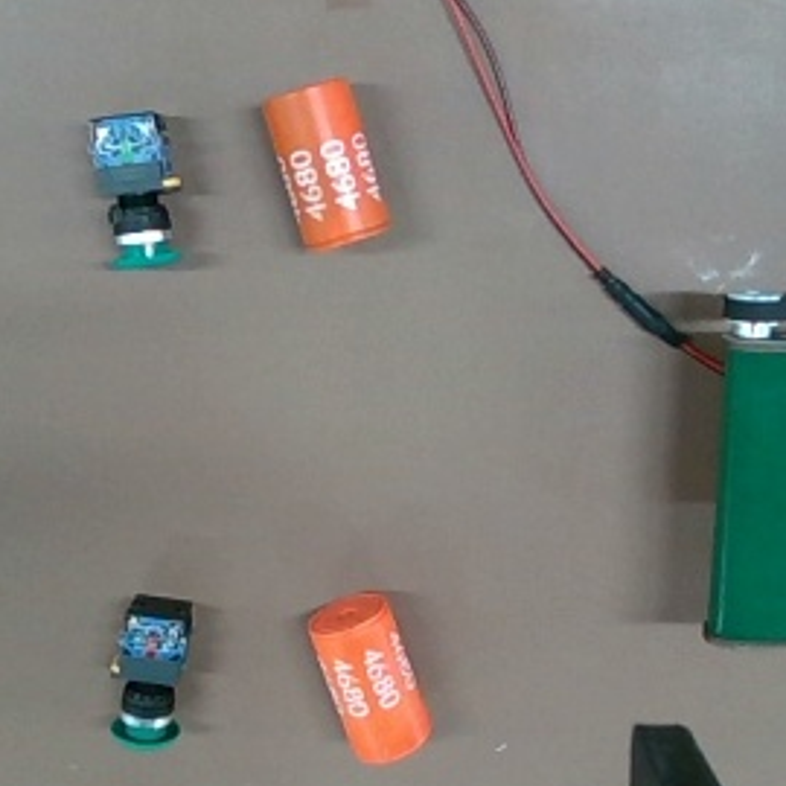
the orange cylinder at pixel (362,659) width, estimated	5 cm
the orange cylinder at pixel (362,659) max extent	9 cm
estimated depth of the orange cylinder at pixel (362,659)	60 cm
